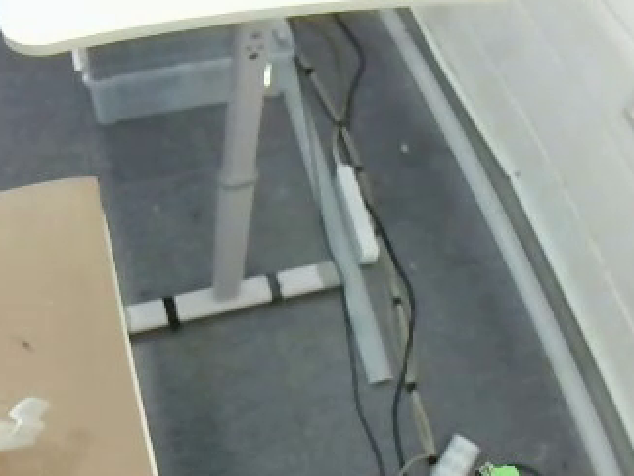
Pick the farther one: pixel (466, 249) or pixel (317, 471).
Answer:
Pixel (466, 249) is the more distant one.
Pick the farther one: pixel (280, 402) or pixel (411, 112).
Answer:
Pixel (411, 112) is the more distant one.
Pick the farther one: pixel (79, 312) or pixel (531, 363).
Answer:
Pixel (531, 363) is the more distant one.
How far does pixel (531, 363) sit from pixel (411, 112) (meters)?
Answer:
Straight line: 0.78 m.
